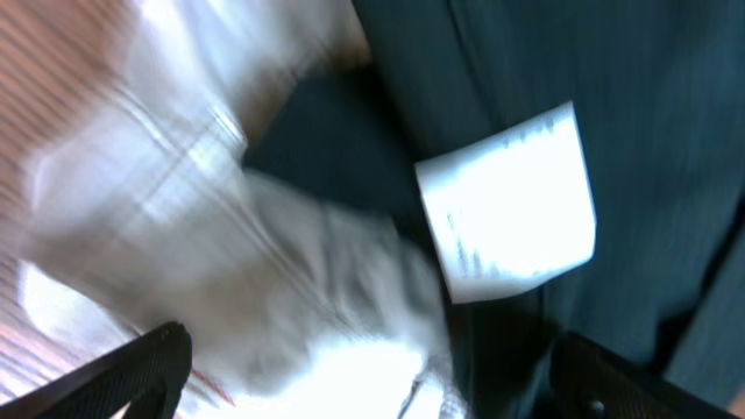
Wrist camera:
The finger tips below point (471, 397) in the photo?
no
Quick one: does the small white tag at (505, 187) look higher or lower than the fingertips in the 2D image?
higher
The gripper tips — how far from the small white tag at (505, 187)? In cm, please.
5.1
